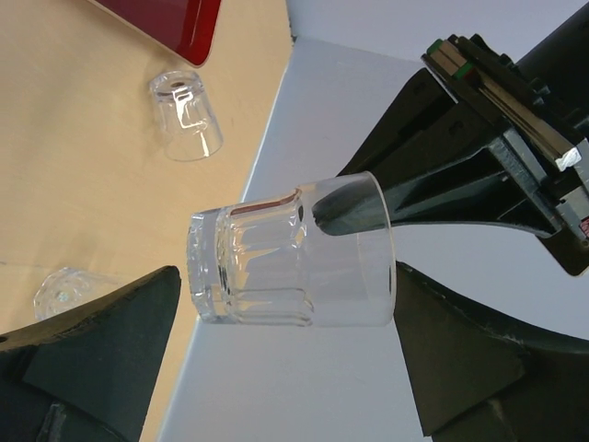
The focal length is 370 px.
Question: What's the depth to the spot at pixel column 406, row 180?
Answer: 142 mm

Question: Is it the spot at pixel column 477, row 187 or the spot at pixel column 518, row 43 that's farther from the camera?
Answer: the spot at pixel column 518, row 43

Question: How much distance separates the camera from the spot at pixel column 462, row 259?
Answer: 665 mm

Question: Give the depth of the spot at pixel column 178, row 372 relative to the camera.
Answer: 664 mm

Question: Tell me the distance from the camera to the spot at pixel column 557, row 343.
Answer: 65 mm

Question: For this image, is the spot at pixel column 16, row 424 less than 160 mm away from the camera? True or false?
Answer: true

